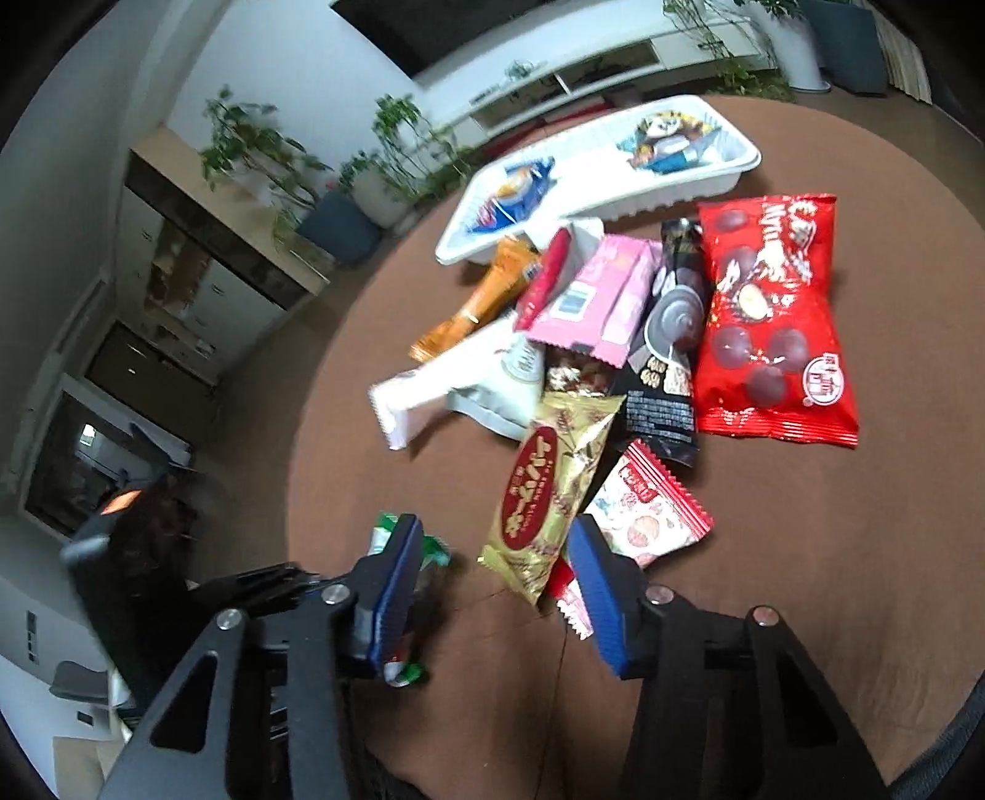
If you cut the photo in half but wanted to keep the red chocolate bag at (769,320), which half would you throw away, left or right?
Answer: left
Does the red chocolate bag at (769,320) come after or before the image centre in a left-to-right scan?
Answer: after
